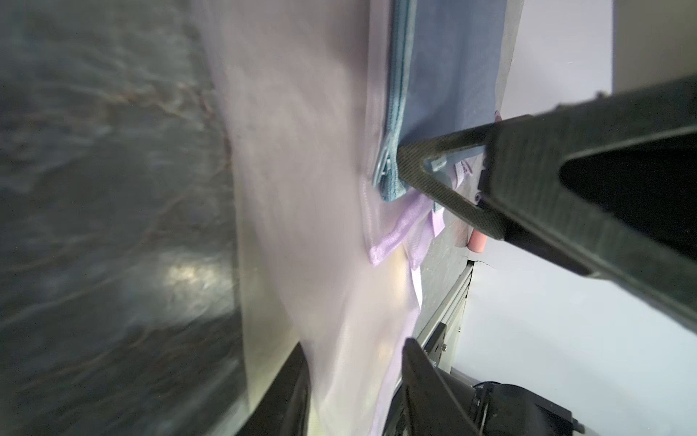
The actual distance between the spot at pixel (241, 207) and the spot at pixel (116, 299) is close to 3.3 cm.
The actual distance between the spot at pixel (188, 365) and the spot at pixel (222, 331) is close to 1.1 cm.
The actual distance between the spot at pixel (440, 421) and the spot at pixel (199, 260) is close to 7.2 cm.
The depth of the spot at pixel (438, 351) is 35.8 cm.
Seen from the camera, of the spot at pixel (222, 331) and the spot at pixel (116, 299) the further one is the spot at pixel (222, 331).
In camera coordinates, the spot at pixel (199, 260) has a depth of 6.6 cm.
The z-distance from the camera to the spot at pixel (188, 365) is 7.0 cm.
